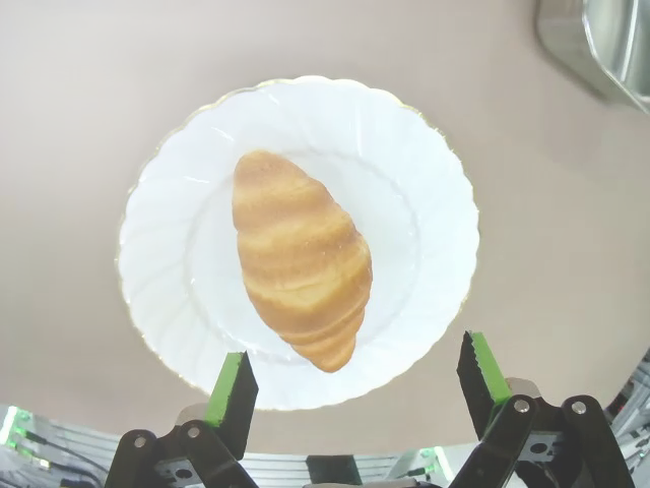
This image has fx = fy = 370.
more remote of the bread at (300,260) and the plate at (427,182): the plate
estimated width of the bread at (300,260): 6.9 centimeters
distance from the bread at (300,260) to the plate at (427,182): 9.0 centimeters
